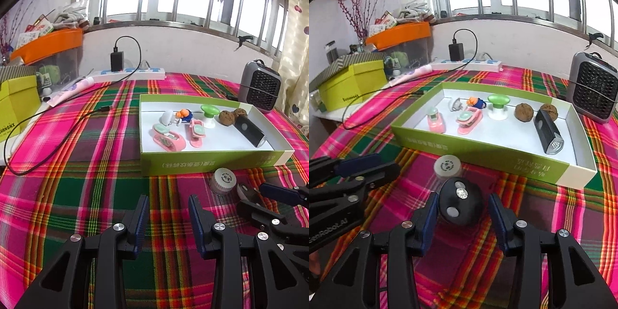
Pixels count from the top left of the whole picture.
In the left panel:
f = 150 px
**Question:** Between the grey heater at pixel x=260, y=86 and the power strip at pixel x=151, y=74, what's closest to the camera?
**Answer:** the grey heater

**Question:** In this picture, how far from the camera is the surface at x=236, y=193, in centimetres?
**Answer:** 15 centimetres

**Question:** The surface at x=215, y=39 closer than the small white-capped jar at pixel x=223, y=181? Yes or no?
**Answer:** no

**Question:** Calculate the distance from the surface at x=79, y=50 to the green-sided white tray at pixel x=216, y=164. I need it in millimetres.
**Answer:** 662 millimetres

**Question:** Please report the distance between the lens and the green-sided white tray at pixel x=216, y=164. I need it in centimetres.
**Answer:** 16 centimetres

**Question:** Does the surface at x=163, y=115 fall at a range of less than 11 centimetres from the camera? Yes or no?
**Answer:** no

